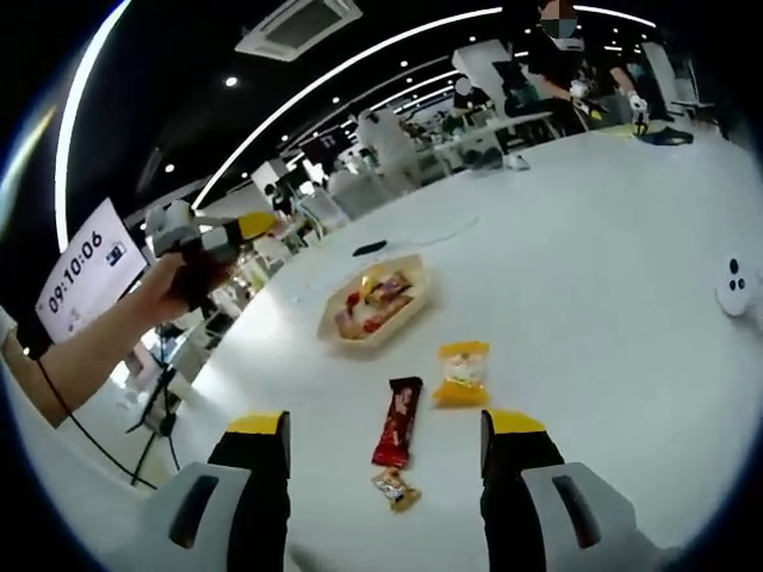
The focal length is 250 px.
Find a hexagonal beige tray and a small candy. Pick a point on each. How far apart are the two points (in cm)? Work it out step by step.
Hexagonal beige tray: pixel (411, 265), depth ≈ 43.3 cm
Small candy: pixel (401, 497), depth ≈ 15.5 cm
Difference across the image ≈ 21.7 cm
Depth difference = 43.3 - 15.5 = 27.8 cm
Total distance = √(difference across the image² + depth difference²) = √(21.7² + 27.8²) = 35.3 cm
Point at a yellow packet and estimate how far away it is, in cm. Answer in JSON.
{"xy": [465, 358], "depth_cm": 23.0}
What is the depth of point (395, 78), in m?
3.913
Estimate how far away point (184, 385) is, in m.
0.568
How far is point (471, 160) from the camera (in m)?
0.767
